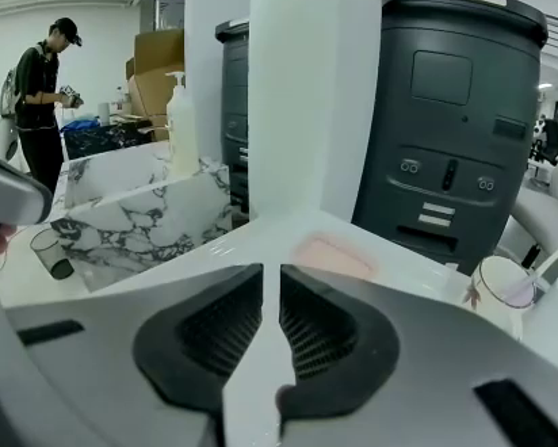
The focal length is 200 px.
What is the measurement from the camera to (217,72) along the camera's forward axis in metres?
0.918

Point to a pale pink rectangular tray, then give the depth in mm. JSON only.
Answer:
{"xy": [332, 253], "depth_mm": 329}

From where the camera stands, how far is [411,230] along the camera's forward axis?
59.7 centimetres

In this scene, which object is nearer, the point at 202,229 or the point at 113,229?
the point at 113,229

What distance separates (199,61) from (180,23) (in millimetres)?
1060

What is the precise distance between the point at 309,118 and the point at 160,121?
1.136m

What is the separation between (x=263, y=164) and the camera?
0.450 m

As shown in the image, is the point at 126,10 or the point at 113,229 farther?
the point at 126,10

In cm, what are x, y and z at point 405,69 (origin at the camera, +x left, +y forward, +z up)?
(-33.8, 37.8, 37.1)

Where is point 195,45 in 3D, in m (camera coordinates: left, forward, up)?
(0.456, 0.771, 0.932)

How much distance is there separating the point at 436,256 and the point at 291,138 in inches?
23.87

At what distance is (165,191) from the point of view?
0.447m

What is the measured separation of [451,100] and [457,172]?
0.631 feet

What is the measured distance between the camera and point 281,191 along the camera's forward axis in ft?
1.472

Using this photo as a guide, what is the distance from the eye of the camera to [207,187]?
1.763ft

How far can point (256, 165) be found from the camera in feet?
1.542

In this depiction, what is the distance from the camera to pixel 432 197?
0.512 m

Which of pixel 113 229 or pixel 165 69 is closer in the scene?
pixel 113 229
